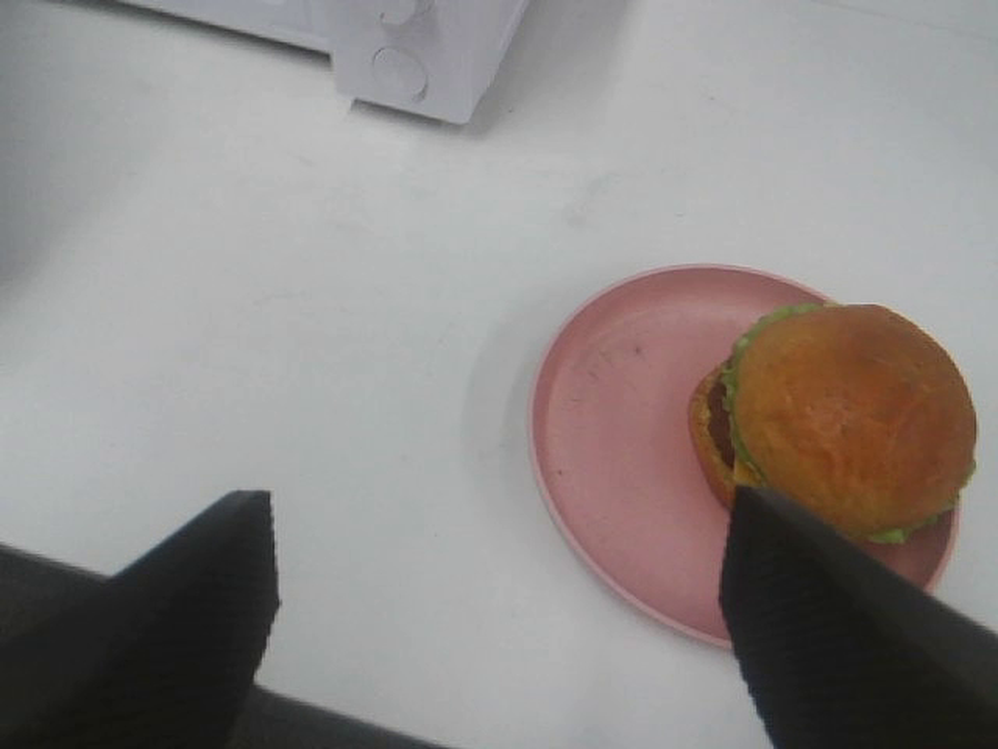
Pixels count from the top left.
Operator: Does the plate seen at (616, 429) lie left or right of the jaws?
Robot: right
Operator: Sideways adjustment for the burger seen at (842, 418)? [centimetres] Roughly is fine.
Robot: 14 centimetres to the right
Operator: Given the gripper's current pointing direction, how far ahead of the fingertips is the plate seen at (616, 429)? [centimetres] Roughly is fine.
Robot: around 26 centimetres
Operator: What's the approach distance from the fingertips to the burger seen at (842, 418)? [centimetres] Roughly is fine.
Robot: around 18 centimetres
